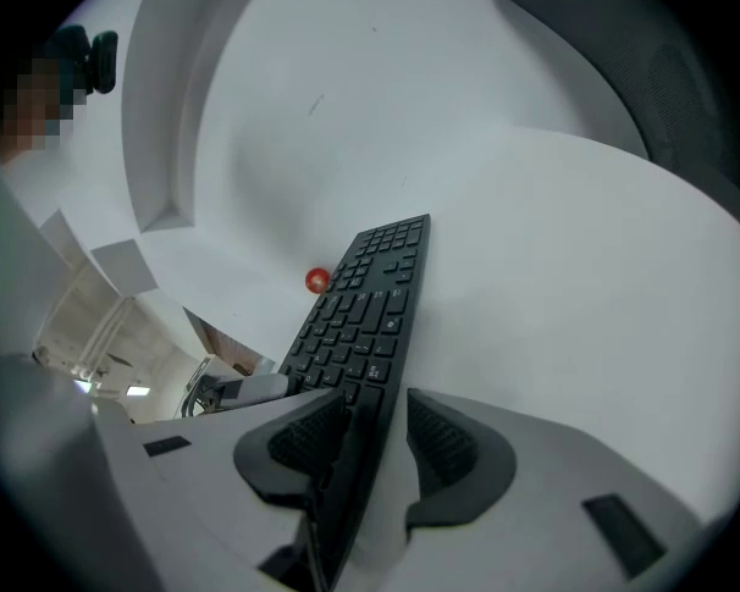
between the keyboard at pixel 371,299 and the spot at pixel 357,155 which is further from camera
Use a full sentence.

Out of the keyboard at pixel 371,299 and the spot at pixel 357,155, the one further from the camera is the spot at pixel 357,155.

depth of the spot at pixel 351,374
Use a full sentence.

In this image, the depth of the spot at pixel 351,374 is roughly 13.2 centimetres.

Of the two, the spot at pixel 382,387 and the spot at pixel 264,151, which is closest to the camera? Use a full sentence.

Between the spot at pixel 382,387 and the spot at pixel 264,151, the lens is nearest to the spot at pixel 382,387.

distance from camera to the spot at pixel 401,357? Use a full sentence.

By my estimate, the spot at pixel 401,357 is 12.6 centimetres from the camera.

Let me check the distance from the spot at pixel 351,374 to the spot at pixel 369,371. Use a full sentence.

The distance from the spot at pixel 351,374 to the spot at pixel 369,371 is 1.5 centimetres.

